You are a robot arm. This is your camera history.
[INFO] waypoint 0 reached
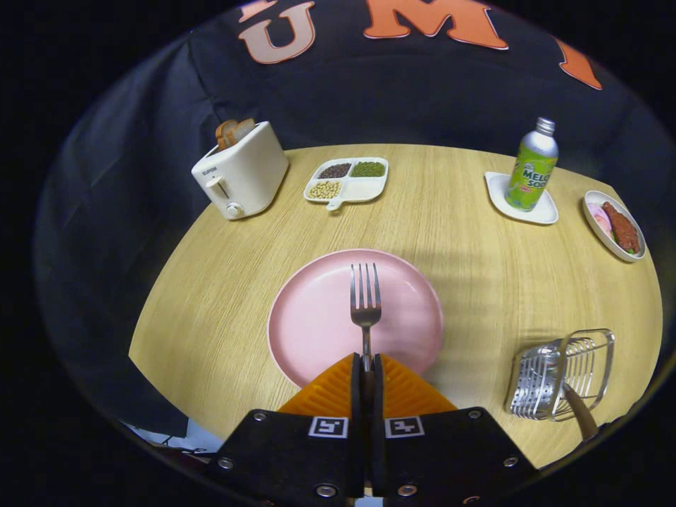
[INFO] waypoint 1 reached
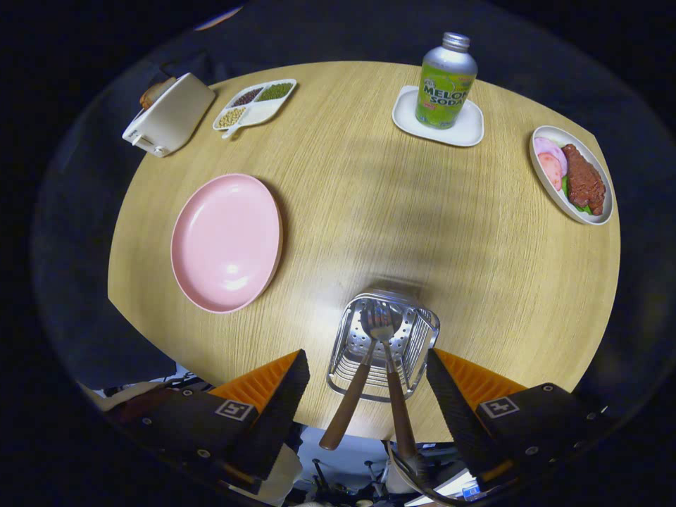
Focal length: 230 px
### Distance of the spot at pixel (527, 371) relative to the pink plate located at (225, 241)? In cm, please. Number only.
47.2

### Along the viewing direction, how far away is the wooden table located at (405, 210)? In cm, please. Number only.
26.0

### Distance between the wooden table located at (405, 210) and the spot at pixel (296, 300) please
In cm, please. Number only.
17.8

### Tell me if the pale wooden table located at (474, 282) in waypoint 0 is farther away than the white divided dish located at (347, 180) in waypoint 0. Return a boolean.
false

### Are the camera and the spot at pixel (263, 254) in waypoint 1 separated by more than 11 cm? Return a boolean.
true

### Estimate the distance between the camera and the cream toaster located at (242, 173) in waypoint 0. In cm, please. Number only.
36.2

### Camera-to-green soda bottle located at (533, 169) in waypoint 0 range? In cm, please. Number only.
21.7

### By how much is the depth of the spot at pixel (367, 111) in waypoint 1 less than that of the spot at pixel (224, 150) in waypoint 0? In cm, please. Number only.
6.1

